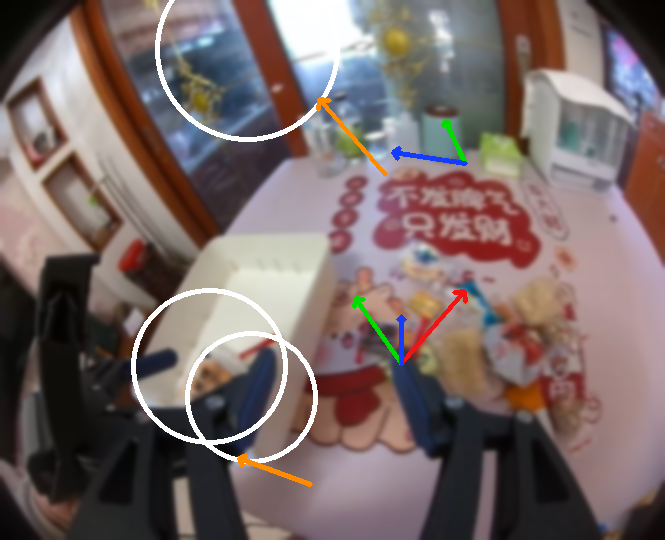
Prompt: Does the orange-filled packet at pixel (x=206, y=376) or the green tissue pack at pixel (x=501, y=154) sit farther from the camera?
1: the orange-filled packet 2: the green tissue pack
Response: 2

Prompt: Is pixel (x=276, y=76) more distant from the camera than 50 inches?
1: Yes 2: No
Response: 2

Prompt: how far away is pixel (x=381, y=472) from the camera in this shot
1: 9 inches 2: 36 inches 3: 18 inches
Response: 1

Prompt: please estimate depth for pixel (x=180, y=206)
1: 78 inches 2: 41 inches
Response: 2

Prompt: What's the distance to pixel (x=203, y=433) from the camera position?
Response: 2 inches

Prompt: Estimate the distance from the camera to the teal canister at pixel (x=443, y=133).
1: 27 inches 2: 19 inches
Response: 2

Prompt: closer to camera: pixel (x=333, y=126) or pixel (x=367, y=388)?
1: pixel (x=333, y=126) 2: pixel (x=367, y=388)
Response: 2

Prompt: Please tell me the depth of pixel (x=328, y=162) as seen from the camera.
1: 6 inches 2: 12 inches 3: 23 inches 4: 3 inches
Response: 3

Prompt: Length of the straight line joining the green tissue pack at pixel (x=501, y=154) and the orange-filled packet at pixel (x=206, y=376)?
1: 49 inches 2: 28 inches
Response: 2

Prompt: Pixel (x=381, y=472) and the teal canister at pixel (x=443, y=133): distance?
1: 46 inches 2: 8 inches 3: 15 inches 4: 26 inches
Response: 4

